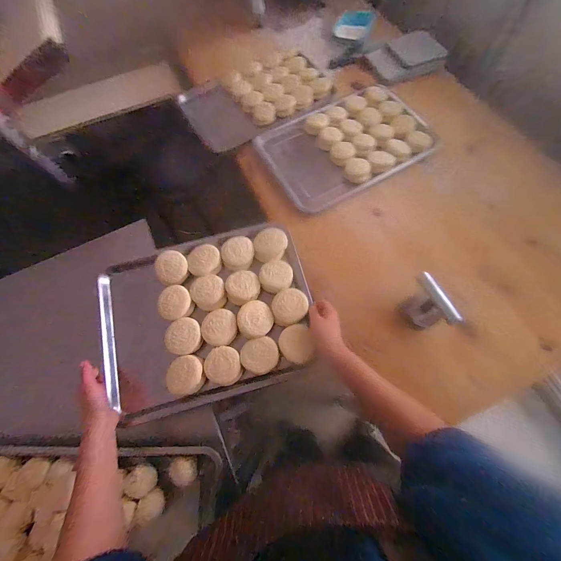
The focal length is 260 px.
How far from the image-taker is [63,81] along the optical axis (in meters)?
1.005

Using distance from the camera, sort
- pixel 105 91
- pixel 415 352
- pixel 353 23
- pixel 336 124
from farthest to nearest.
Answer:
pixel 105 91 > pixel 353 23 > pixel 336 124 > pixel 415 352

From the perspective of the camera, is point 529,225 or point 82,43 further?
point 82,43

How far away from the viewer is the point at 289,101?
848 millimetres

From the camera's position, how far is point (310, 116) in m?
0.831

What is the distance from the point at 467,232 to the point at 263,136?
639 millimetres

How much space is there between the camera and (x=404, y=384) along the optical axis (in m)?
0.562

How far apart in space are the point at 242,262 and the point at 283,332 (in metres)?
0.169

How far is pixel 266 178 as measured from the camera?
757 millimetres

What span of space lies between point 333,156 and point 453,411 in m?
0.688

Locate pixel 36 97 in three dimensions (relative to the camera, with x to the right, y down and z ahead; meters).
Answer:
(-0.883, -0.660, 0.948)

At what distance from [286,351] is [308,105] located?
78.8cm

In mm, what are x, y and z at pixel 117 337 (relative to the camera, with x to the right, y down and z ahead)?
(-339, 118, 544)

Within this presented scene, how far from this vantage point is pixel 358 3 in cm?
116.5

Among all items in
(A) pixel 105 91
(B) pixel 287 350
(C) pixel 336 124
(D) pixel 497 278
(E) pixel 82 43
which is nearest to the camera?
(B) pixel 287 350

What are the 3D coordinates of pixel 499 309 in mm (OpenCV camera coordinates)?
(502, 67, 601)

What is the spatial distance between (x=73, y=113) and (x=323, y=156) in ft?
3.531

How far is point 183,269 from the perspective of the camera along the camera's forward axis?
55.4 centimetres

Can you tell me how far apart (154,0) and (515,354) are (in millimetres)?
1627

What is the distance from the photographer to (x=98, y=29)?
0.981 metres

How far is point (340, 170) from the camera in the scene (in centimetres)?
74.1

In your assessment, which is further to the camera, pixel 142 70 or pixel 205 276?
pixel 142 70

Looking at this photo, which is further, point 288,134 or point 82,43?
point 82,43
